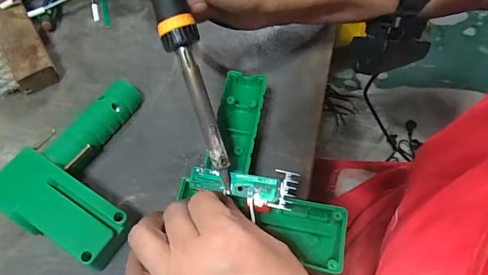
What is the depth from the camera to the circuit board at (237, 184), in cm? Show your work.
Edge pixels: (187, 178), (278, 192)
Physical span parallel to the image plane ≈ 6.6 cm
Span in pixels = √((278 - 187)² + (192 - 178)²) = 92 px
Focal length ≈ 360 px
Depth = focal length × physical span / span in pixels = 360 × 6.6 / 92 = 25.8 cm
